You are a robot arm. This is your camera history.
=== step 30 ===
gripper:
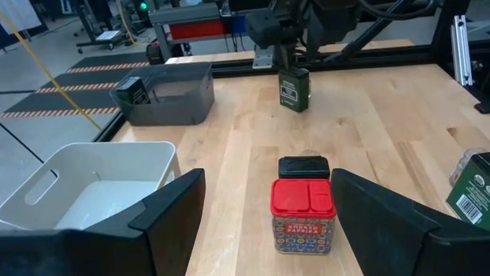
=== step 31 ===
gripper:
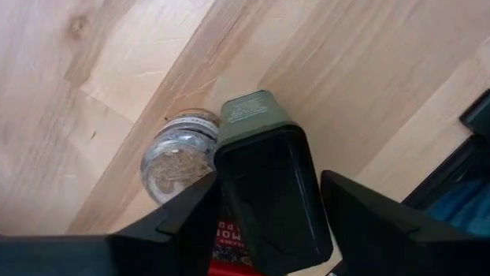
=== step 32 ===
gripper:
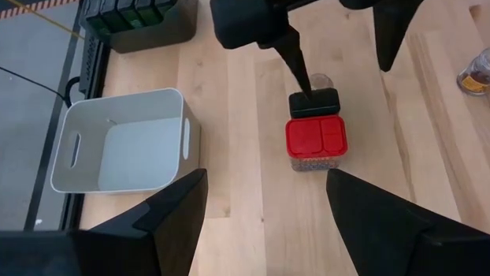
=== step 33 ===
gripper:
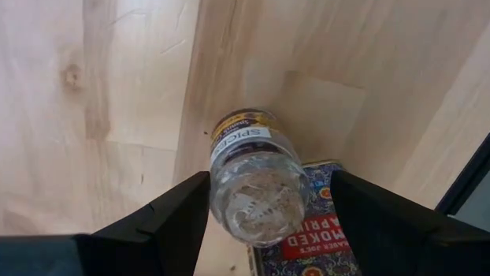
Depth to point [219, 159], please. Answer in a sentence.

Point [219, 159] sits about 10.6 centimetres away.

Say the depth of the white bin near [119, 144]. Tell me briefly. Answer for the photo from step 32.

Approximately 43.4 centimetres.

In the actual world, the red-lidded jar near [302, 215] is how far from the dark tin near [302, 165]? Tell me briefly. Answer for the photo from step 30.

~6.3 centimetres

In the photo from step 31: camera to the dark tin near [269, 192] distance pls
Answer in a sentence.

It's 8.6 centimetres away.

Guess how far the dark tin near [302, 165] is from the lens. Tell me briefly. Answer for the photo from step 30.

29.2 centimetres, roughly.

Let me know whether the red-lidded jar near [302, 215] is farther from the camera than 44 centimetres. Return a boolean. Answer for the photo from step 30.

false

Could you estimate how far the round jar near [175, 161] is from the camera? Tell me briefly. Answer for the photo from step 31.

10.9 centimetres or so.

